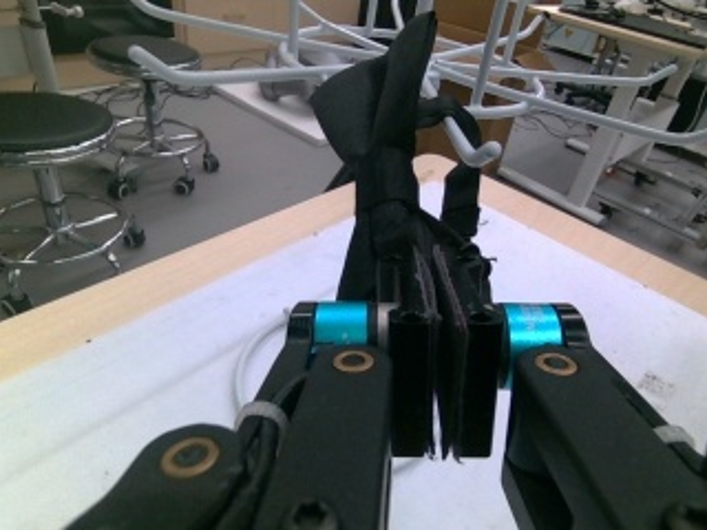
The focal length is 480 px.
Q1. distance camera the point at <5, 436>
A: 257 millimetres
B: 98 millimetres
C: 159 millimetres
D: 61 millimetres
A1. A

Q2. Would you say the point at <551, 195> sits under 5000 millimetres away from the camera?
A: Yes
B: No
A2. A

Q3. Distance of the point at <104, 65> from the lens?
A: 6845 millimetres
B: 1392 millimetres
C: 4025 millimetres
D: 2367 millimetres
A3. B

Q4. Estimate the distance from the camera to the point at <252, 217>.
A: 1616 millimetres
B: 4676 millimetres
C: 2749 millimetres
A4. A

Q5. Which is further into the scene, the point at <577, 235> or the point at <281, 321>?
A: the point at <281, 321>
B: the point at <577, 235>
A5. B

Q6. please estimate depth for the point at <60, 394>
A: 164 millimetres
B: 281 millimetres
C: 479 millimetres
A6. B

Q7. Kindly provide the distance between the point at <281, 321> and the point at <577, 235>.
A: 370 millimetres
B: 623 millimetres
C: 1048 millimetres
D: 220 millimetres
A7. A

